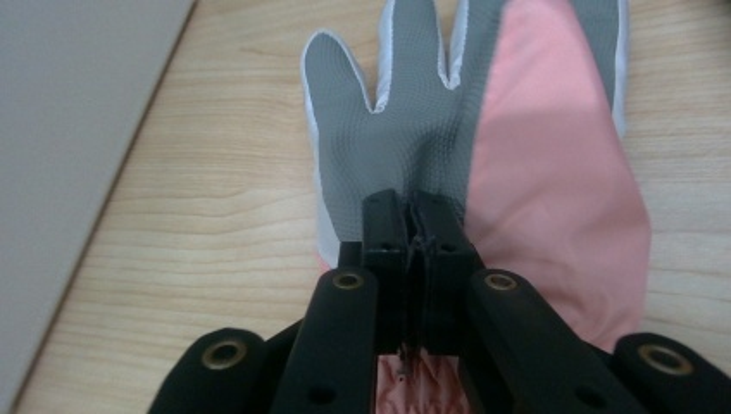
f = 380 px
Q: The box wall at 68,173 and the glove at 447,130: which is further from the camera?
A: The box wall.
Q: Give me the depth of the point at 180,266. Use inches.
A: 6.7 in.
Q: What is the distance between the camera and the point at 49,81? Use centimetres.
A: 17.5 cm.
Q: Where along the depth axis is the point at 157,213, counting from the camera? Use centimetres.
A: 18.9 cm.
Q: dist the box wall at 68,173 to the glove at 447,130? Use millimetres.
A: 183 mm.
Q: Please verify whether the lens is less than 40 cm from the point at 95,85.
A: Yep.
